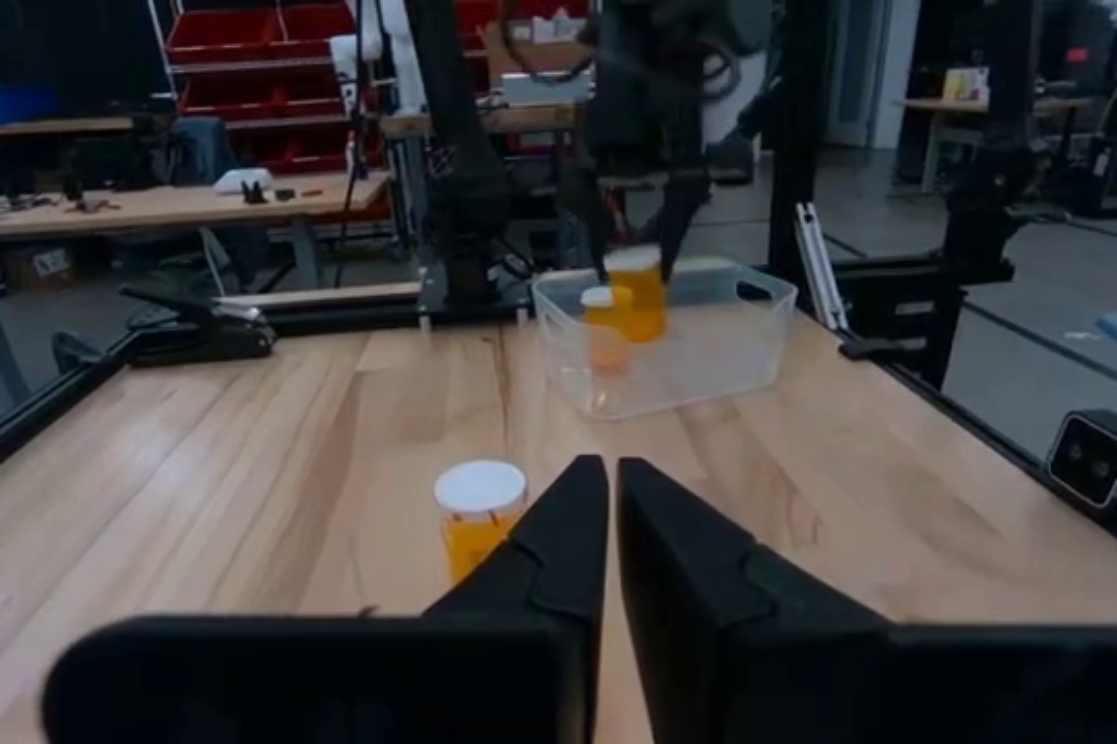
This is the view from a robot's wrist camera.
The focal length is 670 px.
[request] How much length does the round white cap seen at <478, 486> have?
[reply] roughly 4 centimetres
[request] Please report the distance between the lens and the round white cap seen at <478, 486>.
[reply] roughly 32 centimetres
